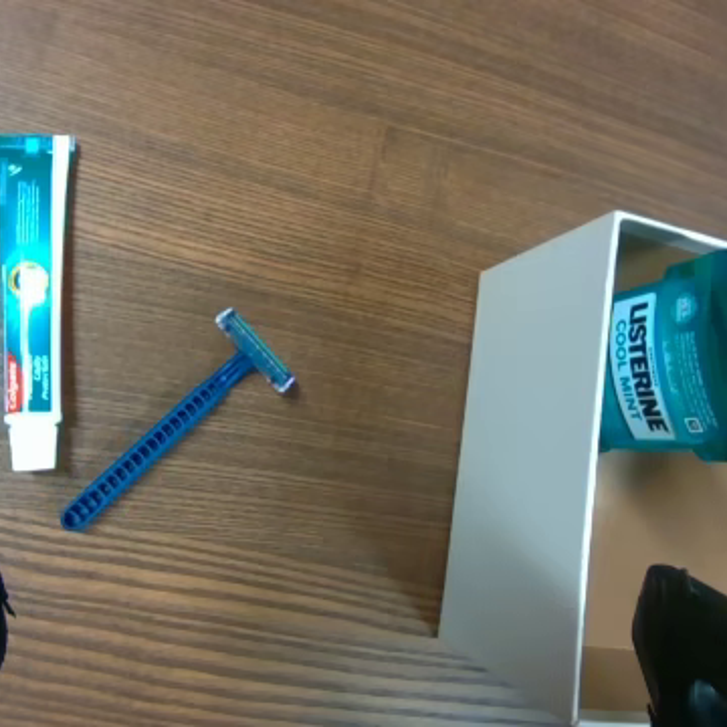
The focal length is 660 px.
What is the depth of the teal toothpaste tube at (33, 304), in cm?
27.9
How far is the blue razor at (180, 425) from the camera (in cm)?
27.5
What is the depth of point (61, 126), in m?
0.290
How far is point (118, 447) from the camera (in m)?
0.282
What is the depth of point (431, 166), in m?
0.341
